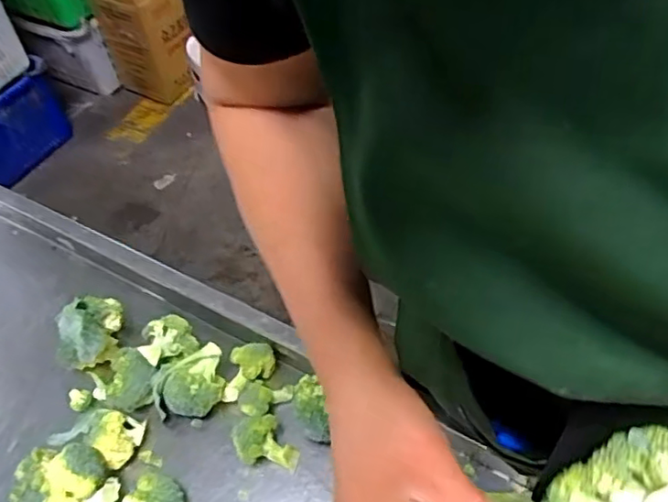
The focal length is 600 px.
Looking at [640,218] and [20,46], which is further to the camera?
[20,46]

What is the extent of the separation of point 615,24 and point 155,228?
1.661 m

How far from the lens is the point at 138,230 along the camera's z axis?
67.52 inches

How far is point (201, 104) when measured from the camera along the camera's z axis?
77.84 inches

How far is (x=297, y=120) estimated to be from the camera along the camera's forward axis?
401 millimetres

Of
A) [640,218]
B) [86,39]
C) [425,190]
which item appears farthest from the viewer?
[86,39]

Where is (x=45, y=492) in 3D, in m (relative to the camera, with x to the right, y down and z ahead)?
(-0.239, 0.199, 0.495)

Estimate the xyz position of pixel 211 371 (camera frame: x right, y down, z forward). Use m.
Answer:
(-0.114, 0.112, 0.557)

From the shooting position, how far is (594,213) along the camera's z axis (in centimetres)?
20.4

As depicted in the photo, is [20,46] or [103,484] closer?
[103,484]

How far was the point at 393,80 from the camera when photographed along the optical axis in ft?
0.696

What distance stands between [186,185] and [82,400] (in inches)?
49.80

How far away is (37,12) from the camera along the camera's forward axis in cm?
181.1

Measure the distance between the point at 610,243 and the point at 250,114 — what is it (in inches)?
10.45

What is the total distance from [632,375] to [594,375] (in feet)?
0.056

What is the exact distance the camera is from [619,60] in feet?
0.556

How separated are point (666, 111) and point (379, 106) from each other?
0.093 meters

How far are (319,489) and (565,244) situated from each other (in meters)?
0.374

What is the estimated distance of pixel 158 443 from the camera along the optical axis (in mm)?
553

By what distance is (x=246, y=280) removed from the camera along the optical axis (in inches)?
63.16

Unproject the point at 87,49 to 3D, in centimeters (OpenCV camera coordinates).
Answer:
(-80.4, -65.5, 195.3)

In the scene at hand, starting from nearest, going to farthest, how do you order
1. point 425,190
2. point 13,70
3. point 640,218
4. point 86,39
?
1. point 640,218
2. point 425,190
3. point 13,70
4. point 86,39
